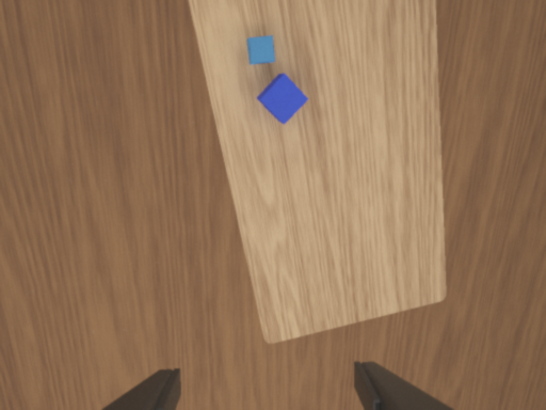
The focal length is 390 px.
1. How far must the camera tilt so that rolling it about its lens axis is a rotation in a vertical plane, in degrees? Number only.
70
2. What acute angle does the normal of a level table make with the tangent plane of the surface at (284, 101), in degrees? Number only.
90
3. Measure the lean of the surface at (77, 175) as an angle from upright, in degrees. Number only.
90
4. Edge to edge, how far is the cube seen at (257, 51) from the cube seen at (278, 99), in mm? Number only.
13
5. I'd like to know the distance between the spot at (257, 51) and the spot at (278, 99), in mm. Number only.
50
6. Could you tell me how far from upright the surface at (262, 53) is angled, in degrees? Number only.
90
